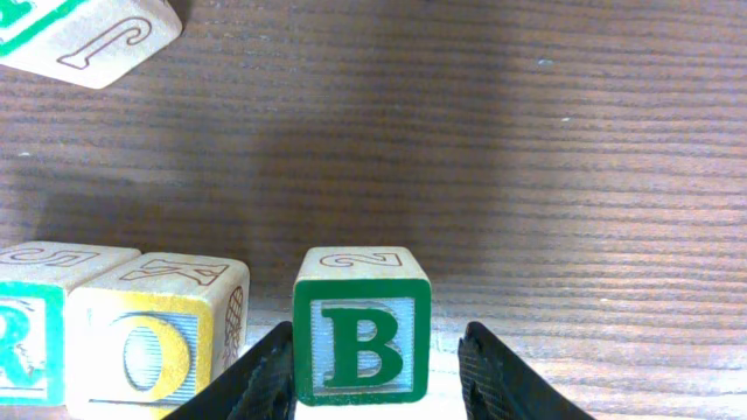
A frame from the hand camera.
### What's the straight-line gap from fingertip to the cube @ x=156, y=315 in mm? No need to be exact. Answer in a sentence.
Measured at the fingertips, my distance to the cube @ x=156, y=315 is 49 mm.

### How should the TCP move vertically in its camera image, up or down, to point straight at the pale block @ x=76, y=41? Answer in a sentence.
In my own camera frame, to point at the pale block @ x=76, y=41 I have to go up.

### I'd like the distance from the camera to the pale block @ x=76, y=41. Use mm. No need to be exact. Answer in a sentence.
Relative to the camera, the pale block @ x=76, y=41 sits at a depth of 77 mm.

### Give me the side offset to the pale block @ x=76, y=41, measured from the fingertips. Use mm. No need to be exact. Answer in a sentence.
The side-to-side move that centers the gripper on the pale block @ x=76, y=41 is 61 mm to the left.

